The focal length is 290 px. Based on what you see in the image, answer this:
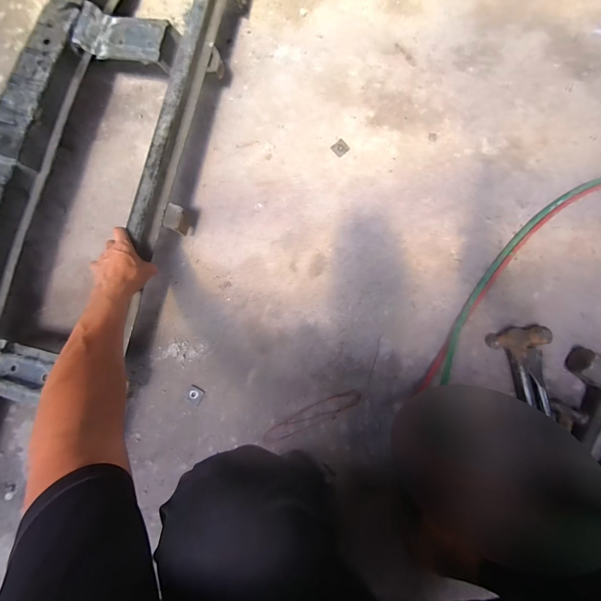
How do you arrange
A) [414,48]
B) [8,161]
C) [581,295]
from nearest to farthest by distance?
1. [8,161]
2. [581,295]
3. [414,48]

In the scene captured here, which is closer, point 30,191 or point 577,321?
point 30,191

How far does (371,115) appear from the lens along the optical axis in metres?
0.69

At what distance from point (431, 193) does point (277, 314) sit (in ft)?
1.47

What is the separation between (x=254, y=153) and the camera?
0.67m

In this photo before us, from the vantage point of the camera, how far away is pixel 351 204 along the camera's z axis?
0.65 m

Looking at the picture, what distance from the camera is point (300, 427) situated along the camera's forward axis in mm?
608

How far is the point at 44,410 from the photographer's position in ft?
0.94

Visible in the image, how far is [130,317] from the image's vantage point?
53.1 cm

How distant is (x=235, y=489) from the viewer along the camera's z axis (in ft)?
0.80

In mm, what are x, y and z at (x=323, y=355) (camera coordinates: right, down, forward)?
(49, 118, 622)

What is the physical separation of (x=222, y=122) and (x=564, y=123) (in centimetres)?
80.4

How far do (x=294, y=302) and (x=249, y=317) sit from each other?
4.13 inches

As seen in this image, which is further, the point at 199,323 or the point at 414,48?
the point at 414,48

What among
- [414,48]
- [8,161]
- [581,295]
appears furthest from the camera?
[414,48]

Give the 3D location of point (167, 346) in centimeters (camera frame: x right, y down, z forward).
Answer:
(-28.2, 9.8, 61.4)

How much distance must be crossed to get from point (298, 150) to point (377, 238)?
0.27 meters

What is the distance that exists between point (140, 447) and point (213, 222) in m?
0.49

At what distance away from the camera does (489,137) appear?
2.243 ft

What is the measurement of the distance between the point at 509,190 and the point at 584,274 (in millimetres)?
248

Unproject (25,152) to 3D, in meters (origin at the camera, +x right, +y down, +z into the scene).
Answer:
(-0.523, -0.282, 0.553)

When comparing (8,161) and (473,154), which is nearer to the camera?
(8,161)

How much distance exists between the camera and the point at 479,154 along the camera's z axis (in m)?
0.67
